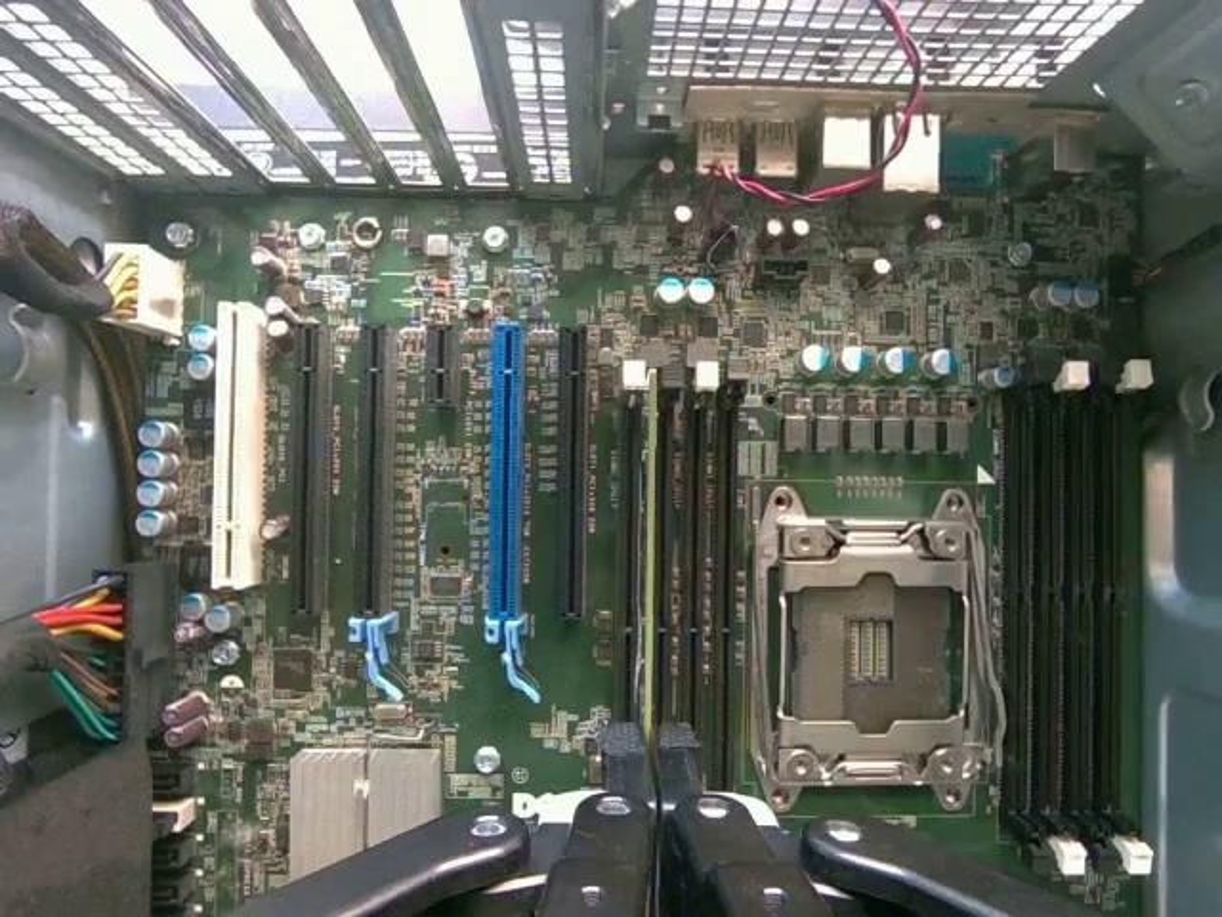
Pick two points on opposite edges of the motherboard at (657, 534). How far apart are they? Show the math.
True size ≈ 31.5 cm
Opposite edges: (146, 536), (1127, 534)
Apparent size = sqrt((1127 - 146)^2 + (536 - 534)^2) = 981 px
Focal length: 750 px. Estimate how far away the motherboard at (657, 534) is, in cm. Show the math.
Distance from the camera = focal length * true size / apparent size = 750 * 31.5 / 981 = 24.1 cm
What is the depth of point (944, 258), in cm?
24.6
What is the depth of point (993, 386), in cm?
24.3
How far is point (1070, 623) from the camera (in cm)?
24.1
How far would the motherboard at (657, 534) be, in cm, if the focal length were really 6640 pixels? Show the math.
Distance from the camera = focal length * true size / apparent size = 6640 * 31.5 / 981 = 213.2 cm
